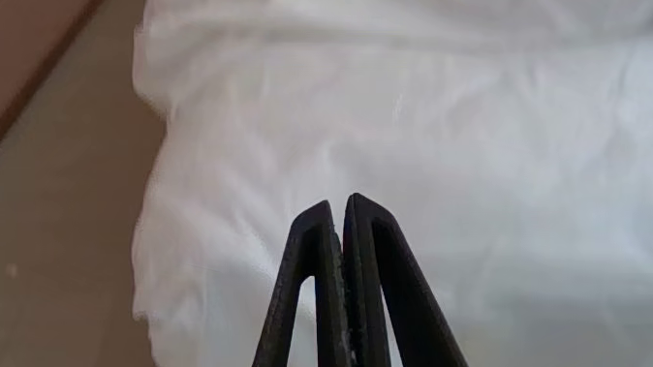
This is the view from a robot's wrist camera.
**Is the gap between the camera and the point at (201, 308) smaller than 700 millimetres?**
Yes.

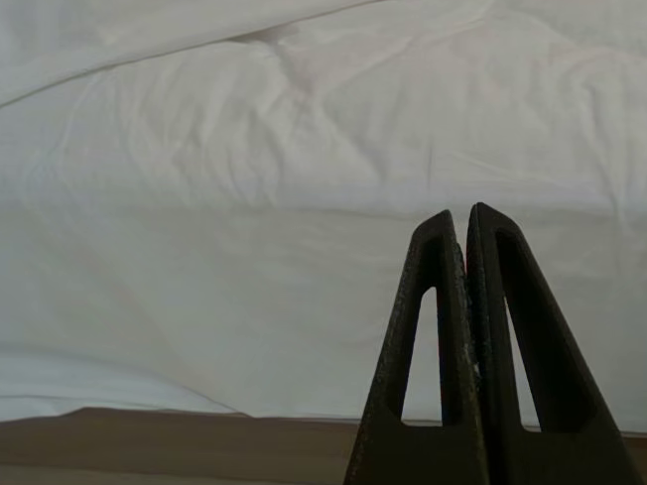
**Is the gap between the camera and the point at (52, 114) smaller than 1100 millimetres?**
Yes.

